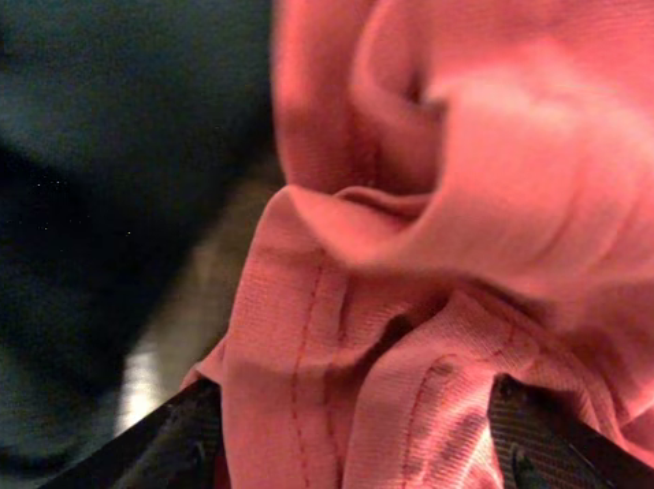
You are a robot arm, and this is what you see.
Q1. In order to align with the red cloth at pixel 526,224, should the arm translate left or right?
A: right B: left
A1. A

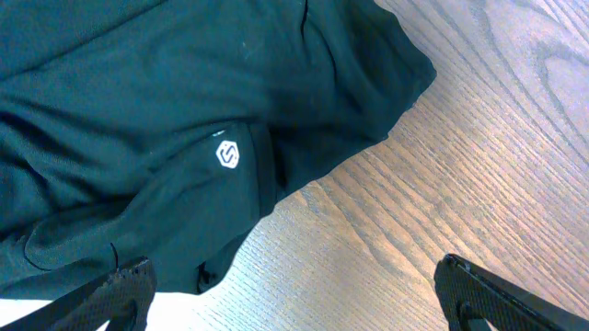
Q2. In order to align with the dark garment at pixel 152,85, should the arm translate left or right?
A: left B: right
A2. A

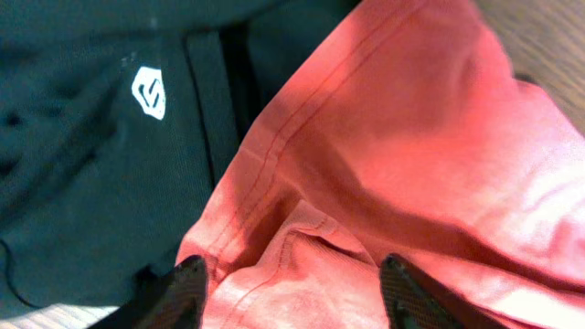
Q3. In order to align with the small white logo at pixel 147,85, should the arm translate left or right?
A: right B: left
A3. B

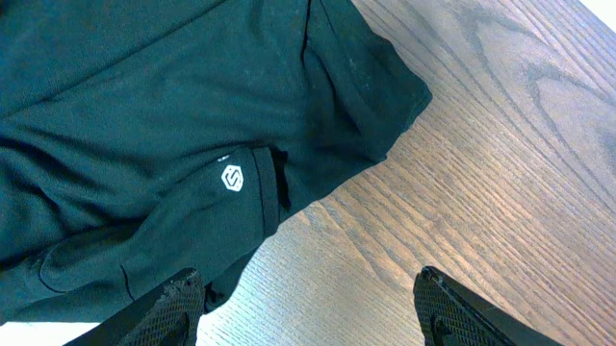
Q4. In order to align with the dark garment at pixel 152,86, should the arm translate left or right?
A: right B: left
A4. B

